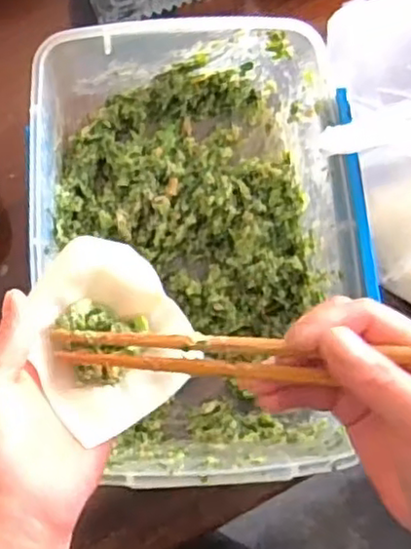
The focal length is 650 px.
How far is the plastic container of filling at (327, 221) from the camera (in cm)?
48.2
